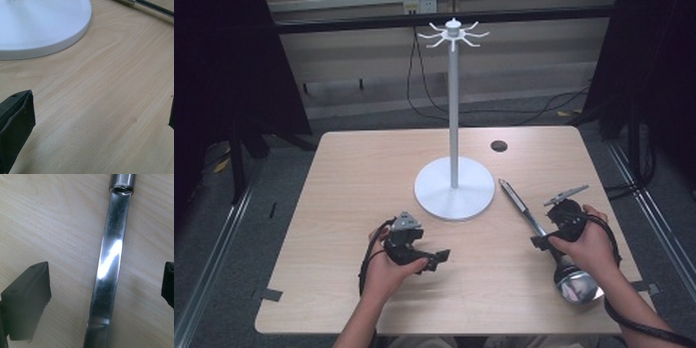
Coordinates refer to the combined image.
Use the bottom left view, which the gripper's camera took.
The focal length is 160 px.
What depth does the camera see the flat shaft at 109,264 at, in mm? approximately 128 mm
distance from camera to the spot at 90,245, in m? approximately 0.138 m
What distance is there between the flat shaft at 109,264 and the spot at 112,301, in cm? approximately 3.0 cm
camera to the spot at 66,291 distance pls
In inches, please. approximately 5.1 in
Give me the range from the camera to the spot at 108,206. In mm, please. approximately 136 mm
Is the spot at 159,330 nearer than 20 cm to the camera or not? yes
